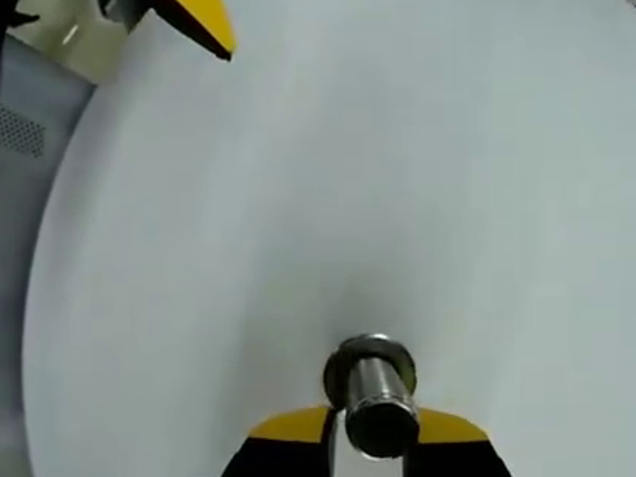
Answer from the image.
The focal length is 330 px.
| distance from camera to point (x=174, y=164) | 7 in |
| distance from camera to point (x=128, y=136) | 7 in |
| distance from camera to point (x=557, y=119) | 6 in |
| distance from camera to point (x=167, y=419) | 6 in |
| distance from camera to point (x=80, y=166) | 7 in |
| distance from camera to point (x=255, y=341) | 6 in |
